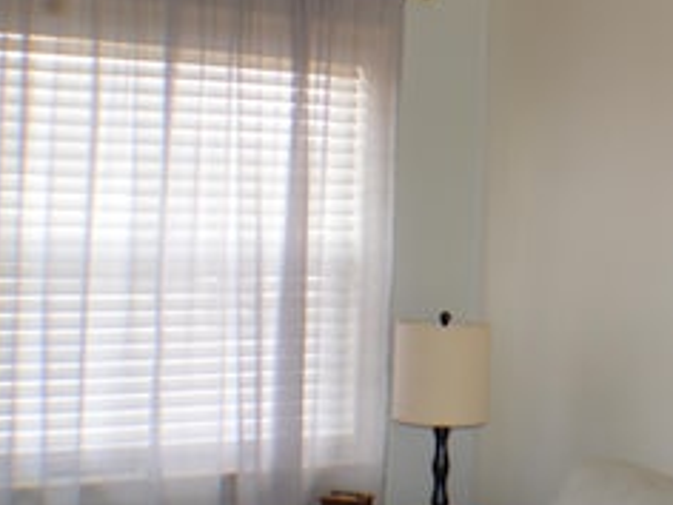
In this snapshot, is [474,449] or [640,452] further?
[474,449]

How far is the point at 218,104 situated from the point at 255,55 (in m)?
0.20

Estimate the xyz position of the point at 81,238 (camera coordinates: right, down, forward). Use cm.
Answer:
(-74, -5, 405)

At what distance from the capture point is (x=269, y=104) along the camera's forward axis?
4.28 m

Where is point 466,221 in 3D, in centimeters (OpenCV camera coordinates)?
(47, -11, 473)

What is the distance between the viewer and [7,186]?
13.0ft

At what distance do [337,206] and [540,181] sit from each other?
2.25 feet

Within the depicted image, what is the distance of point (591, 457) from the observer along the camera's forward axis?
3.91 metres

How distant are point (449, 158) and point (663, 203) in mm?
997

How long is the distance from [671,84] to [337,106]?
1.13 meters

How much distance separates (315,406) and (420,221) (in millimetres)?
745

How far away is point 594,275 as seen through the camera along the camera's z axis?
4183 millimetres

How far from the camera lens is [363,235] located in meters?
4.44

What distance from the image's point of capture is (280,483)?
4.34 metres

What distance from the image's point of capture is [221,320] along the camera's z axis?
425 centimetres

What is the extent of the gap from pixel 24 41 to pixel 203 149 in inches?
24.1

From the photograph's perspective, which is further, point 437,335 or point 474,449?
point 474,449

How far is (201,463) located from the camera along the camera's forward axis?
425cm

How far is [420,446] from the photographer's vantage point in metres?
4.68

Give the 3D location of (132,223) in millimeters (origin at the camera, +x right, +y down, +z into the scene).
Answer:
(-602, -89, 4104)
